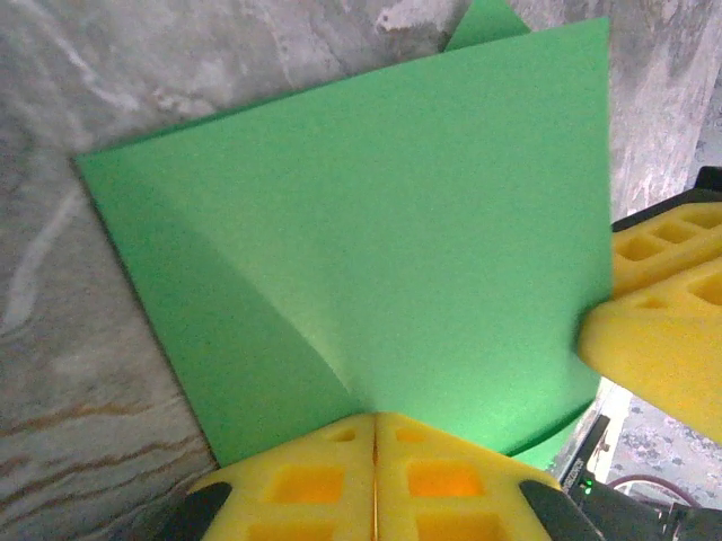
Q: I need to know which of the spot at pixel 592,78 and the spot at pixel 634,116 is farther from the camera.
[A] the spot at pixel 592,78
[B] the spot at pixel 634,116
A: B
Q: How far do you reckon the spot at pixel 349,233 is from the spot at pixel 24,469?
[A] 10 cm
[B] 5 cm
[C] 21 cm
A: B
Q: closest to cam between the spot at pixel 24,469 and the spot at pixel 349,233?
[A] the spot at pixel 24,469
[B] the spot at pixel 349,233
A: A
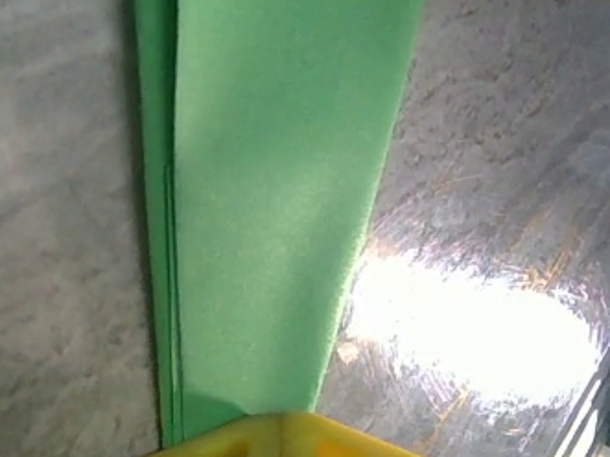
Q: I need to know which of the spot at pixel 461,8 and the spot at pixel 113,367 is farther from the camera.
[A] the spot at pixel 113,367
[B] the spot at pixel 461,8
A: B
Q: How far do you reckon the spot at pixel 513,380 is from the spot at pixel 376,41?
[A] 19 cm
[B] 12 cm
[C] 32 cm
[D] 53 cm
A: B
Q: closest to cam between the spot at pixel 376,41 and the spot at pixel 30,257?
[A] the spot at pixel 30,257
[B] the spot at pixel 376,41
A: A
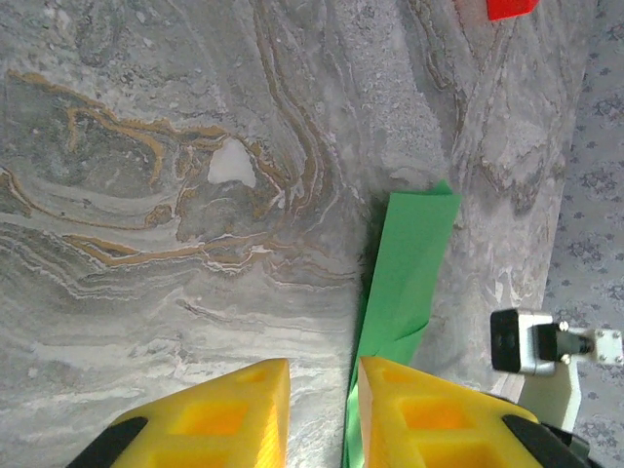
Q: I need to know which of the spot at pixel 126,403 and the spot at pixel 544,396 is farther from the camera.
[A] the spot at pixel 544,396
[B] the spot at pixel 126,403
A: A
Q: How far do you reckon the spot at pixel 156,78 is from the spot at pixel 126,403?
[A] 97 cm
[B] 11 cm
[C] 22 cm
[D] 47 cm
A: B
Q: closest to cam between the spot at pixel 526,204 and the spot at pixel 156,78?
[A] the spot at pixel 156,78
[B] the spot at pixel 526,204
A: A
